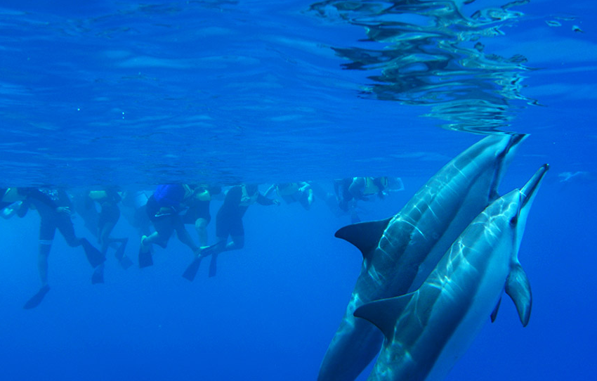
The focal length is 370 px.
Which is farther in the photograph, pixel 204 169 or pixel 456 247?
pixel 204 169

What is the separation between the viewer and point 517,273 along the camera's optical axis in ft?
8.73

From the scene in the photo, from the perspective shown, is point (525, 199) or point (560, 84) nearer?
point (525, 199)

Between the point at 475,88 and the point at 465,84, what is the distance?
1.98ft

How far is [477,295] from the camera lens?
8.13 feet

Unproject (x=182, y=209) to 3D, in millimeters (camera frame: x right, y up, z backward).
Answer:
(-5757, -927, -18953)

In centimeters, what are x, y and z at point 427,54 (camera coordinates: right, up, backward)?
(288, 304, -824)

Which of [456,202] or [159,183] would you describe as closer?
[456,202]

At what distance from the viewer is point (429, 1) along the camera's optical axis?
610 cm

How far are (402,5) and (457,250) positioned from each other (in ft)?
16.5

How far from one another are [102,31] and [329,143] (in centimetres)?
1158

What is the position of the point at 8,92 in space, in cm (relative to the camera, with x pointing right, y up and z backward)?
(-732, 248, -976)

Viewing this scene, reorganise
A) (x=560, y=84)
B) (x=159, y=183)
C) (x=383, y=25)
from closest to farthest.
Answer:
1. (x=383, y=25)
2. (x=560, y=84)
3. (x=159, y=183)

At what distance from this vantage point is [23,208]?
20655 millimetres

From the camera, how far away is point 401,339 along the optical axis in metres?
2.70

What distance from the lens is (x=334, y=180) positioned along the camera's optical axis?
3078 centimetres

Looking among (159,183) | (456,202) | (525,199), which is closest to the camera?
(525,199)

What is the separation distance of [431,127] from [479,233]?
534 inches

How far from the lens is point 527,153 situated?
21.6m

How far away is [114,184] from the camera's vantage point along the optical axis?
2666cm

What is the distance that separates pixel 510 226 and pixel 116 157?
60.7 ft

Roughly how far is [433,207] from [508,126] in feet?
46.9

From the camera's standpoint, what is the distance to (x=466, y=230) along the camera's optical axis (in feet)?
9.33
